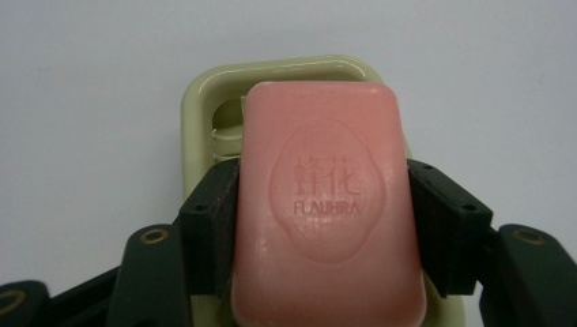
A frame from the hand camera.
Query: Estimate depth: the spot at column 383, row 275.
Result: 0.068m
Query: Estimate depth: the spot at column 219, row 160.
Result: 0.122m
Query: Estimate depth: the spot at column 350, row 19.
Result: 0.182m
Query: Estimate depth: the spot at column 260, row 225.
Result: 0.071m
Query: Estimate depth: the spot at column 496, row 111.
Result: 0.161m
